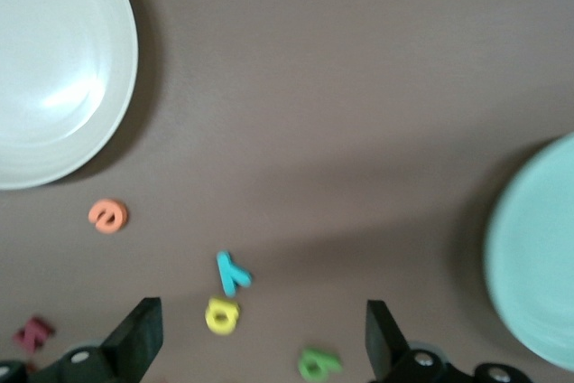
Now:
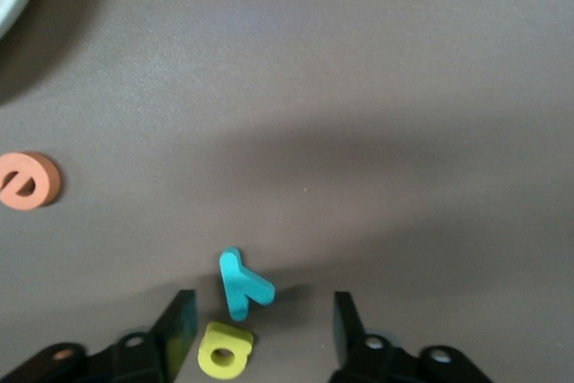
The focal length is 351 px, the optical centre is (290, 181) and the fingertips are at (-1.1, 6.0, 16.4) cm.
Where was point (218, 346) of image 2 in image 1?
[218, 312]
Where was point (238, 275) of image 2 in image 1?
[229, 267]
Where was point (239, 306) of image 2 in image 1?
[230, 287]
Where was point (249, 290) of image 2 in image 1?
[235, 278]
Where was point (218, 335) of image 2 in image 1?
[217, 305]
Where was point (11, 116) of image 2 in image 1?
[105, 177]
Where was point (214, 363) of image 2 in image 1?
[216, 324]
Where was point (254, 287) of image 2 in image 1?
[238, 276]
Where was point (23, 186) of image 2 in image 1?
[108, 219]
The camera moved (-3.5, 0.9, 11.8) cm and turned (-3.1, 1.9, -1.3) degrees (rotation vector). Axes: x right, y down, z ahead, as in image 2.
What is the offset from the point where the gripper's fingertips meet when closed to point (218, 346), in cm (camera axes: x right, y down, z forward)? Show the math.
In image 1: (218, 312)
Lens distortion: small
Corrected for the turn = (218, 312) rotated by (3.1, -1.9, 1.3) degrees = (205, 290)
Parallax in y = 290 − 346 = -56 px
Pixels from centre = 290 − 181 = 109 px
Depth = (focal length × move down − pixels from centre × move ahead) / parallax = (351 × 0.9 − 109 × 11.8) / (-56) = (315.9 − 1286.2) / (-56) = -970.3 / (-56) = 17.3 cm
Right of the camera = (x − centre x) × depth / focal length = (218 − 290) × 17.3 / 351 = -3.5 cm
Down from the camera = (y − centre y) × depth / focal length = (346 − 181) × 17.3 / 351 = 8.1 cm
From the fingertips = (right, down, depth) − fingertips = (-3.5, 8.1, 17.3) − (-1.1, 6.0, 16.4) = (-2.4, 2.1, 0.9) cm
Between the fingers? no
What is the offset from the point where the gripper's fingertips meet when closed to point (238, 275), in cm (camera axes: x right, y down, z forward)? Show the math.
In image 1: (229, 267)
Lens distortion: small
Corrected for the turn = (229, 267) rotated by (3.1, -1.9, 1.3) degrees = (216, 246)
Parallax in y = 246 − 275 = -29 px
Pixels from centre = 246 − 181 = 65 px
Depth = (focal length × move down − pixels from centre × move ahead) / parallax = (351 × 0.9 − 65 × 11.8) / (-29) = (315.9 − 767) / (-29) = -451.1 / (-29) = 15.6 cm
Right of the camera = (x − centre x) × depth / focal length = (238 − 290) × 15.6 / 351 = -2.3 cm
Down from the camera = (y − centre y) × depth / focal length = (275 − 181) × 15.6 / 351 = 4.2 cm
From the fingertips = (right, down, depth) − fingertips = (-2.3, 4.2, 15.6) − (-1.1, 6.0, 16.4) = (-1.2, -1.8, -0.8) cm
Between the fingers? no
